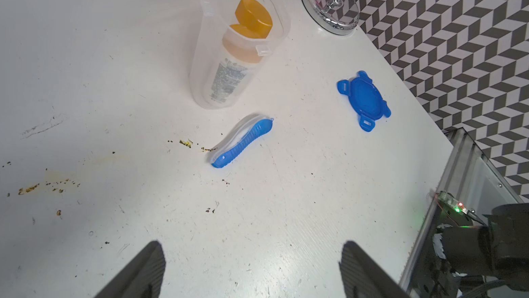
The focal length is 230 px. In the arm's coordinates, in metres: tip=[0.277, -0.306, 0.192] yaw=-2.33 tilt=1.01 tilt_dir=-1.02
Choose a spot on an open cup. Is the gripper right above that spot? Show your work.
Open cup: pixel (214, 76)
Spot straight below the gripper: (179, 247)
Error right in the picture ≈ 0.008 m
Error up in the picture ≈ 0.156 m
Picture right, in the arm's axes = (cos(yaw), sin(yaw)) = (cos(-2.33), sin(-2.33)) = (-0.688, -0.725)
Picture up, in the arm's axes = (-sin(yaw), cos(yaw)) = (0.725, -0.688)
Move = error right × picture right + error up × picture up = 0.008 × (-0.688, -0.725) + 0.156 × (0.725, -0.688) = (0.108, -0.113) m
Goal = tip + move = (0.277, -0.306) + (0.108, -0.113) = (0.385, -0.419) m
Length of the move = √(0.108² + (-0.113)²) = 0.156 m
Lined up (within 0.02 m)? 0.156 ≥ 0.02, so no
